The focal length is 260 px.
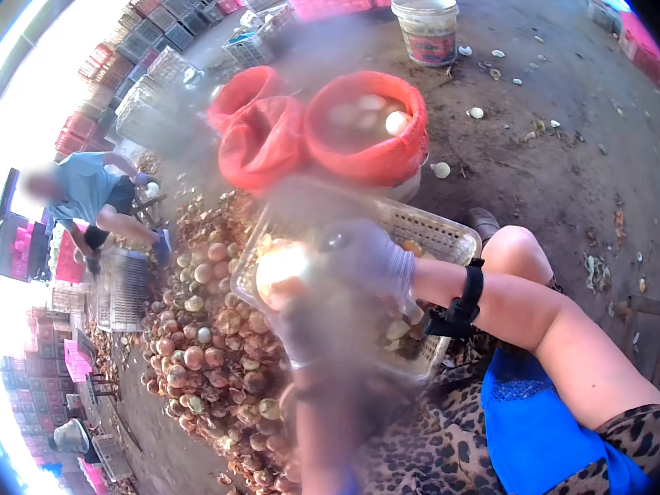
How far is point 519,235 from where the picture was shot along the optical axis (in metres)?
0.292

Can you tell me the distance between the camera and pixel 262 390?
2.657 feet

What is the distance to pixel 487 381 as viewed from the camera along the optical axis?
0.214m

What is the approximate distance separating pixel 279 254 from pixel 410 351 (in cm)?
56.6

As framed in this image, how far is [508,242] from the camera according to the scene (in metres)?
0.294

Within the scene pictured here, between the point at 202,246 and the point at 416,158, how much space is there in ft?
2.859

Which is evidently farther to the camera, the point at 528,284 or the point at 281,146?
the point at 281,146

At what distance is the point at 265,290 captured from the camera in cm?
30.4

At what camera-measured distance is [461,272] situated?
0.862ft

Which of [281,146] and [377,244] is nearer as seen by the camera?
[377,244]

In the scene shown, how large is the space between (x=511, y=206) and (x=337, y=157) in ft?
2.089

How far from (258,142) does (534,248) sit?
2.355 ft

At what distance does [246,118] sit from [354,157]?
1.380 feet

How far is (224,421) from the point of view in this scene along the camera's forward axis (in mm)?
801

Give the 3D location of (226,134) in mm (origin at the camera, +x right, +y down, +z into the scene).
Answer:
(-330, -365, 707)

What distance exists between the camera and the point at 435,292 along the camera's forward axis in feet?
0.861

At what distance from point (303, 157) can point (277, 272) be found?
0.388 metres

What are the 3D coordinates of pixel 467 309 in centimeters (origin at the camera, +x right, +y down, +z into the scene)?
(15.6, 6.9, 25.2)

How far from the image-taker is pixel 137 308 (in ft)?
3.865

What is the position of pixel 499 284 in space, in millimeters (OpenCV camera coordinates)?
(191, 40, 237)
